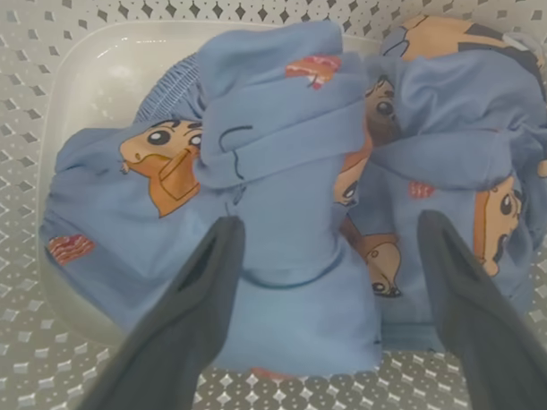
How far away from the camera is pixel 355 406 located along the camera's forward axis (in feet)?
0.609

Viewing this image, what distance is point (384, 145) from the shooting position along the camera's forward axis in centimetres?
18.2

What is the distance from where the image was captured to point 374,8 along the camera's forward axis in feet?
0.704

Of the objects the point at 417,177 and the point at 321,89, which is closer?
the point at 321,89

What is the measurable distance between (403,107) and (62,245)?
154mm

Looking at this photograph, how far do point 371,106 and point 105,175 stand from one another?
4.62 inches

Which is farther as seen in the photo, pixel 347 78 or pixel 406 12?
pixel 406 12

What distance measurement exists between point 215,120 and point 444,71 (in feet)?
0.296

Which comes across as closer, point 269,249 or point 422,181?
point 269,249

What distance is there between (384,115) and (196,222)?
90 millimetres

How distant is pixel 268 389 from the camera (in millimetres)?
203

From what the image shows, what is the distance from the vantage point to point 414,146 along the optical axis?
0.166 meters

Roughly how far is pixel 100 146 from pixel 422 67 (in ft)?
0.459

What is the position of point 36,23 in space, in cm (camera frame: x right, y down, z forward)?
(-10.1, -7.8, 19.7)

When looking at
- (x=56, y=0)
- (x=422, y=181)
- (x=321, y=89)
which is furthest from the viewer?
(x=56, y=0)

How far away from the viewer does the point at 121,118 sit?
0.247m

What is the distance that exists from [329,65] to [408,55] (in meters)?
0.086

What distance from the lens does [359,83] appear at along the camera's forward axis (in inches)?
4.97

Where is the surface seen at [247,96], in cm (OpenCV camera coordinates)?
(-0.7, -3.0, 12.6)

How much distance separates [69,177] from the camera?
20.7cm

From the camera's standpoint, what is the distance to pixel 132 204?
0.612 ft

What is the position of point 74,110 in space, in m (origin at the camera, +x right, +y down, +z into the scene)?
(-0.098, -0.048, 0.234)

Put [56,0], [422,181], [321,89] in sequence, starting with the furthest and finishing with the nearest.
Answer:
[56,0] > [422,181] > [321,89]
